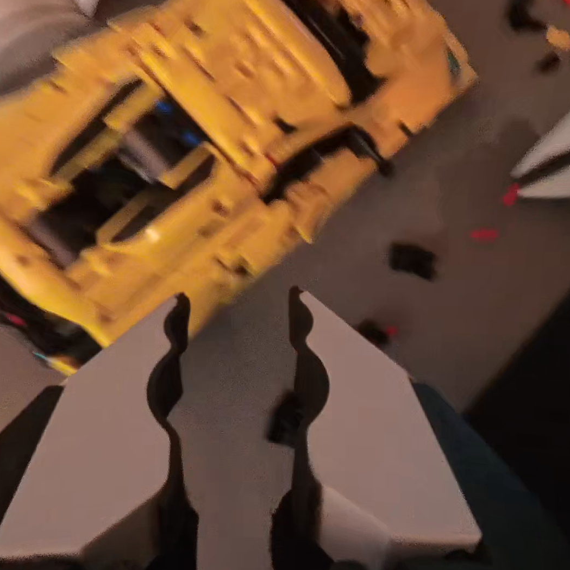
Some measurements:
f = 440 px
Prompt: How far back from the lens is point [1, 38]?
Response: The camera is separated from point [1, 38] by 0.200m.

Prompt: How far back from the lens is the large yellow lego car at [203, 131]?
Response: The camera is separated from the large yellow lego car at [203, 131] by 0.169m.

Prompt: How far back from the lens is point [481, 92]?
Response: The camera is separated from point [481, 92] by 0.304m.

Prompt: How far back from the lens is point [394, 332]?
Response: The camera is separated from point [394, 332] by 0.243m.

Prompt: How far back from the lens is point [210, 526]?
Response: The camera is separated from point [210, 526] by 0.189m.

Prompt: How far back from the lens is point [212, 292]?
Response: The camera is separated from point [212, 292] by 0.176m.

